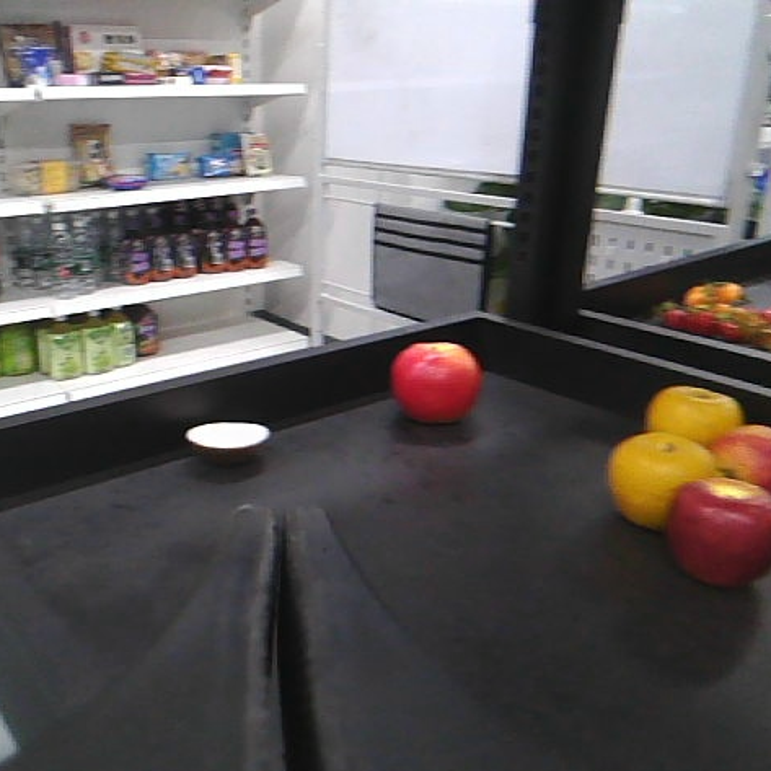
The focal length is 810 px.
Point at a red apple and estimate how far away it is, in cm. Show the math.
Pixel: (729, 525)
Edges: (709, 584), (743, 482)
Apparent size = sqrt((743 - 709)**2 + (584 - 482)**2) = 108 px
Actual size ~ 8.1 cm
Distance = focal length * actual size / apparent size = 810 * 8.1 / 108 = 60.8 cm
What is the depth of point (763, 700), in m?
0.50
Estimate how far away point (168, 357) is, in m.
2.74
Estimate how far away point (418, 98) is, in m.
2.06
